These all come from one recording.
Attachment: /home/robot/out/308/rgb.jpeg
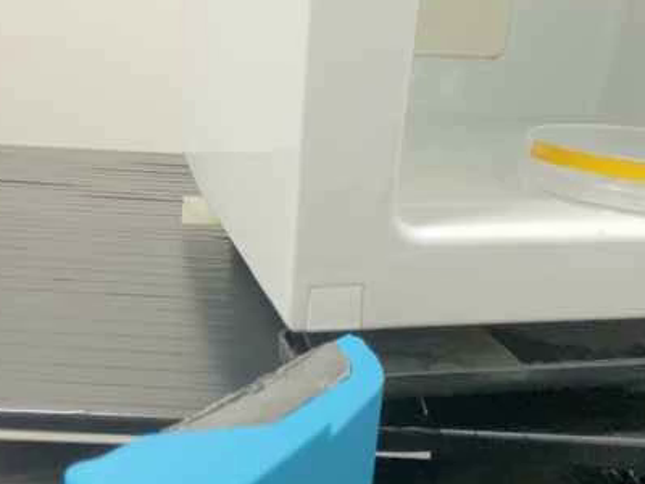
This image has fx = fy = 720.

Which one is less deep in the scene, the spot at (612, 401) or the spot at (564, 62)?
the spot at (612, 401)
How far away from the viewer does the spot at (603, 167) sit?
28.1 centimetres
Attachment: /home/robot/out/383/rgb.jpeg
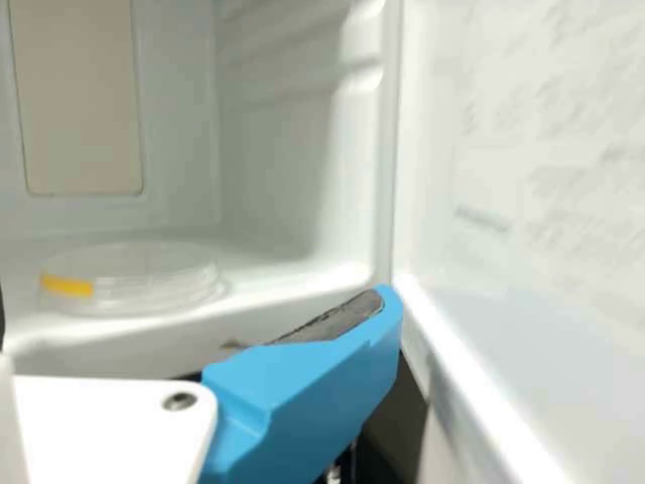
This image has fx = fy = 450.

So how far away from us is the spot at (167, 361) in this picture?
22.7 centimetres
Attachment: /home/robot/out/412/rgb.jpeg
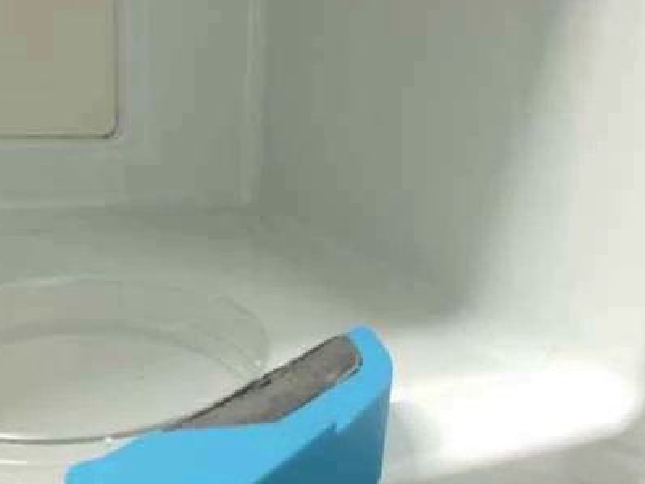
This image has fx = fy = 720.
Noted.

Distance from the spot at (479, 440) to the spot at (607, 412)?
3.5 centimetres
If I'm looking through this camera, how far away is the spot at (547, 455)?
16.5 centimetres
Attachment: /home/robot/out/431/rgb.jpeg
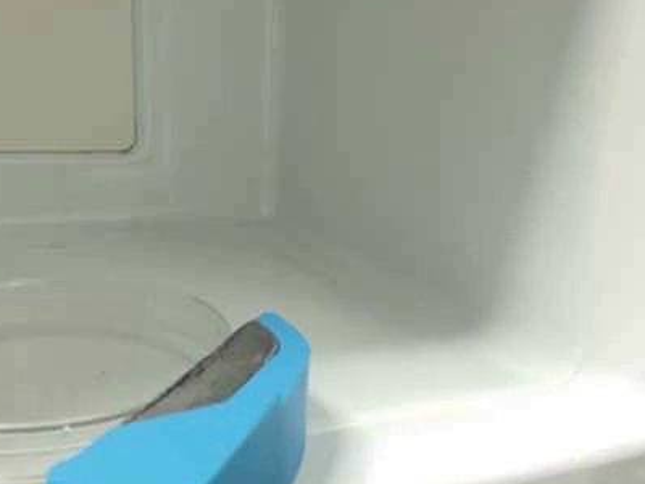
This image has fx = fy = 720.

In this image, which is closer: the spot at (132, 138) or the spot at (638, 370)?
the spot at (638, 370)
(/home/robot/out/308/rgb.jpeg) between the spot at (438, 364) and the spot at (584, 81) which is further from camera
the spot at (584, 81)
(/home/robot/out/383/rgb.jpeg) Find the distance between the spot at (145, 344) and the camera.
22.1 centimetres
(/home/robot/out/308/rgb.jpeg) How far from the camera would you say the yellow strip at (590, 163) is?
28.4 centimetres
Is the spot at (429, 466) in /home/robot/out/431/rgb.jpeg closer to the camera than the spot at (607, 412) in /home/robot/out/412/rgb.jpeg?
yes
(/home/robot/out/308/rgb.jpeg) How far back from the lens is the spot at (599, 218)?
27.2 centimetres
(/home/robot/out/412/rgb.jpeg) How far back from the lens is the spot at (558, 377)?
19.0 centimetres
